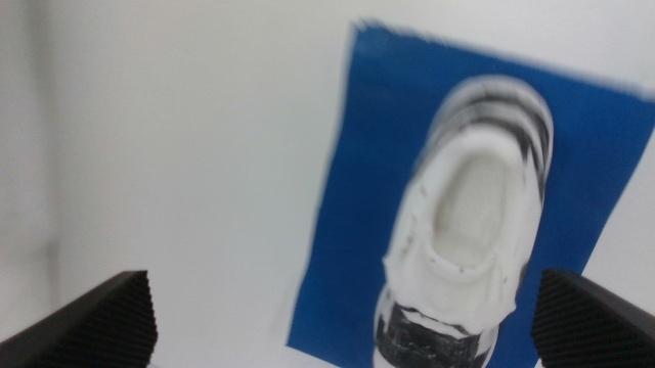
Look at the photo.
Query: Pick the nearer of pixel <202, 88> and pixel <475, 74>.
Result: pixel <475, 74>
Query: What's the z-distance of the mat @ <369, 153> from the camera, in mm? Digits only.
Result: 237
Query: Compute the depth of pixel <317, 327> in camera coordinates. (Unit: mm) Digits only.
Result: 286
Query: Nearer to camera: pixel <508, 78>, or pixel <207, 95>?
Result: pixel <508, 78>
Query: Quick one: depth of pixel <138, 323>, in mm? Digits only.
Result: 109
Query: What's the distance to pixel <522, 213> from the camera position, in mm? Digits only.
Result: 198
